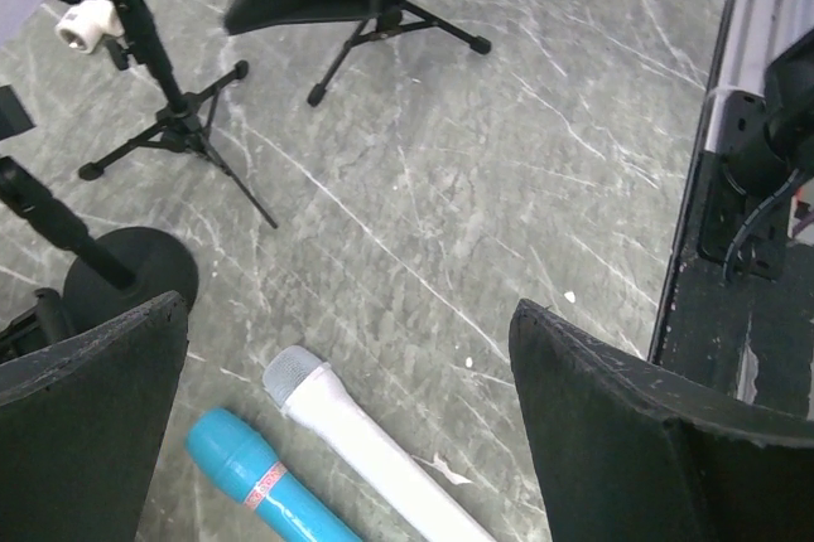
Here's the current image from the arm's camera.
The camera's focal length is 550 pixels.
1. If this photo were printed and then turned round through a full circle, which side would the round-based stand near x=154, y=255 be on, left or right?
left
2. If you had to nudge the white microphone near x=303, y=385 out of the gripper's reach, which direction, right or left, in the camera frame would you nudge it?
left
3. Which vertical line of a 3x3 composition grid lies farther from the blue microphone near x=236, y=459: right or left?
right
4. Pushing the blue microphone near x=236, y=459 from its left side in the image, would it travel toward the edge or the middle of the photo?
the middle
